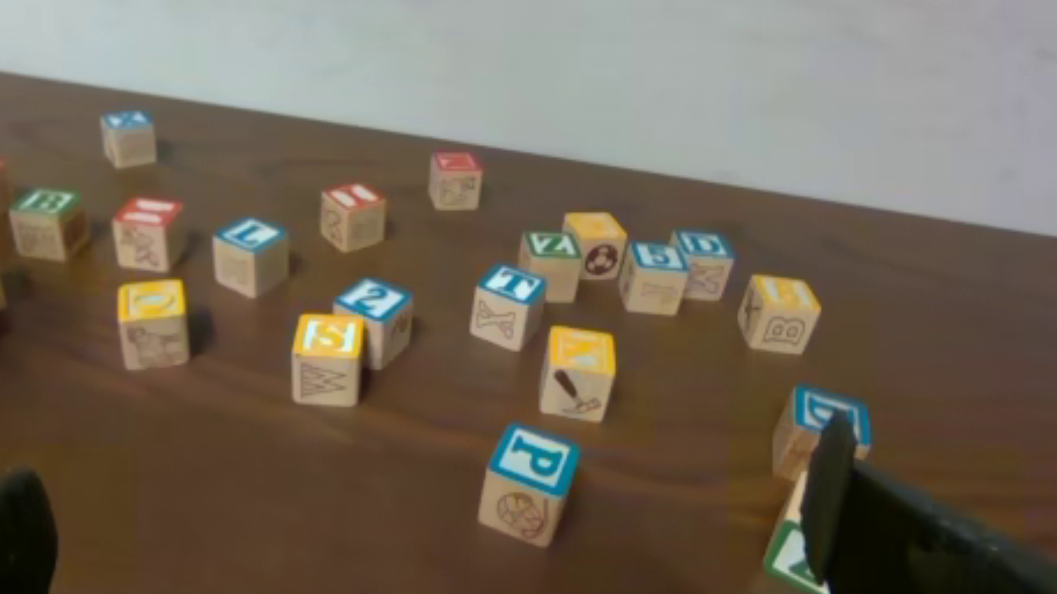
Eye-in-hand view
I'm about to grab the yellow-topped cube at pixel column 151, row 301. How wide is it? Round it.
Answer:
3cm
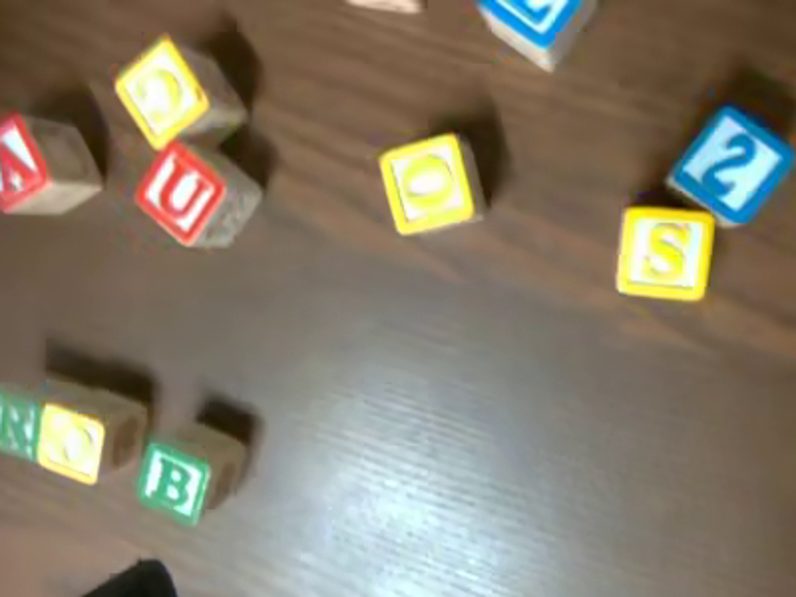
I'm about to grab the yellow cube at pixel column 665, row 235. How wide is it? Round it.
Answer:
3cm
